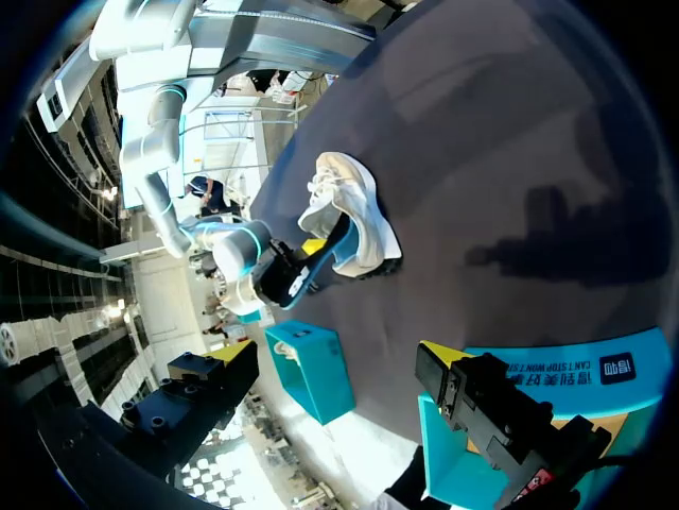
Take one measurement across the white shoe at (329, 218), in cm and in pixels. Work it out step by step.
Real size ≈ 14.9 cm
Edge pixels: (302, 229), (376, 201)
Apparent size = √((376 - 302)² + (229 - 201)²) = 79 px
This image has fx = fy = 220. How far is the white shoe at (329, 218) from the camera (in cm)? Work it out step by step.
Depth = focal length × real size / apparent size = 220 × 14.9 / 79 = 41.5 cm
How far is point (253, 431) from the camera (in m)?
6.186
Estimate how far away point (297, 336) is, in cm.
68.9
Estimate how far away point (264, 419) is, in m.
6.752
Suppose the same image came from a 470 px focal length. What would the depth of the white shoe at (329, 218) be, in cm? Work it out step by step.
Depth = focal length × real size / apparent size = 470 × 14.9 / 79 = 88.6 cm
